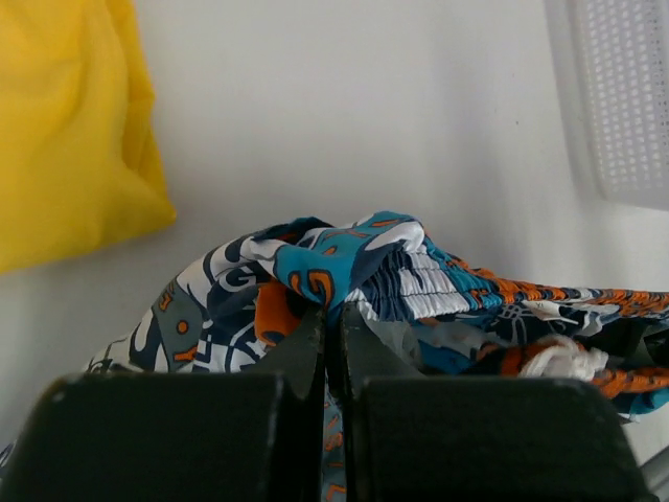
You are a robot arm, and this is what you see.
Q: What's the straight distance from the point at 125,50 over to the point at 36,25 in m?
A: 0.047 metres.
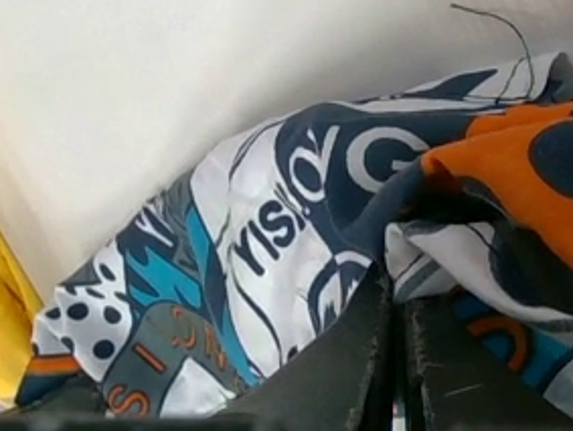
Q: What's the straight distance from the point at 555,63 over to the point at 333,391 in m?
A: 0.112 metres.
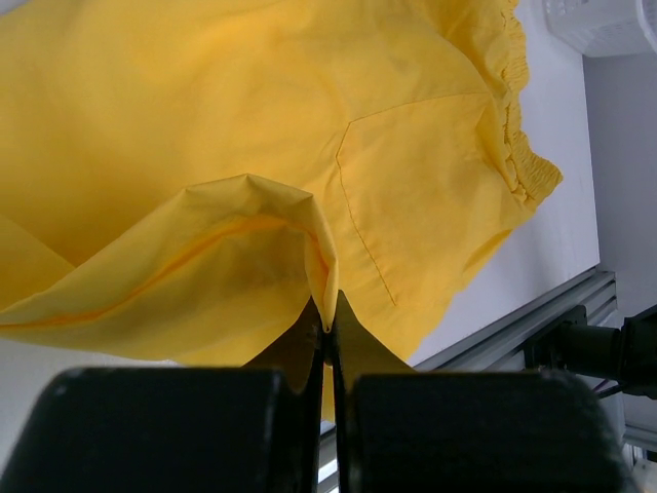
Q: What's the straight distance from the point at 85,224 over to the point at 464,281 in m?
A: 0.304 metres.
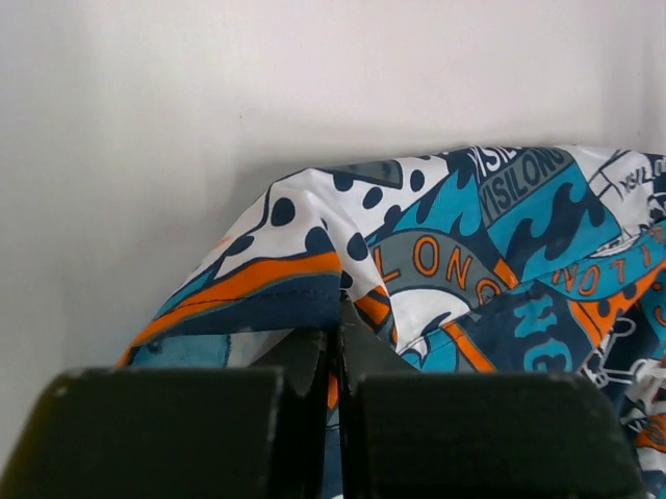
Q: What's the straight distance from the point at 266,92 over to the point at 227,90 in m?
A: 0.016 metres.
